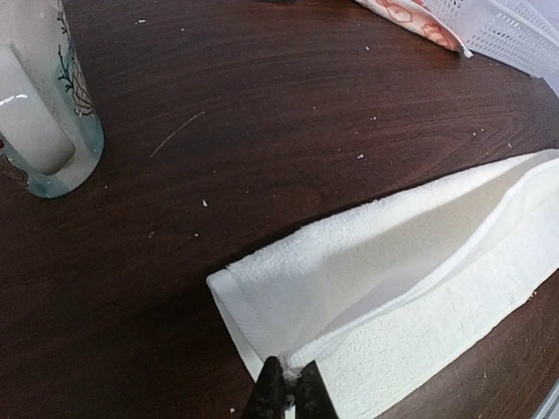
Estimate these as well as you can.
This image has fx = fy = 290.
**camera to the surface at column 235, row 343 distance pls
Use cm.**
15.3 cm.

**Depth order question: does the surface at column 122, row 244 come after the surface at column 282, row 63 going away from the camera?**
Nope.

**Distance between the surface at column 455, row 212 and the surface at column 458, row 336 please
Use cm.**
9.8 cm.

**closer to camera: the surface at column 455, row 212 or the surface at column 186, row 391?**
The surface at column 186, row 391.

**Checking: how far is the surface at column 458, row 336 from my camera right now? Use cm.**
17.5 cm.

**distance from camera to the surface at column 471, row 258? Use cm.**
19.9 cm.

